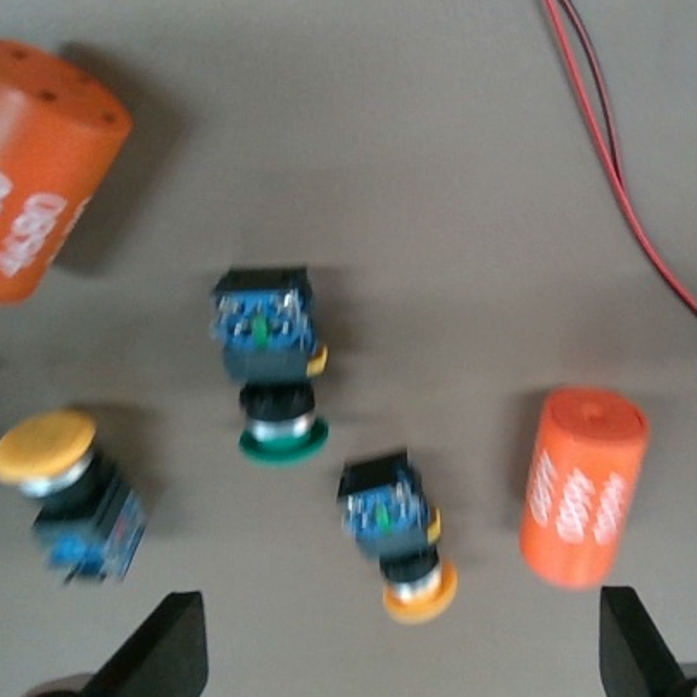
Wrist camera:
To remove the orange cylinder located at (26, 145) from the shot by discarding one half, left or right, which half goes?
Options: left | right
-> left
Which of left or right would make the claim 'the yellow button located at (42, 447) isn't on the gripper's ___' the truth, judging by the camera view?
Options: right | left
-> right
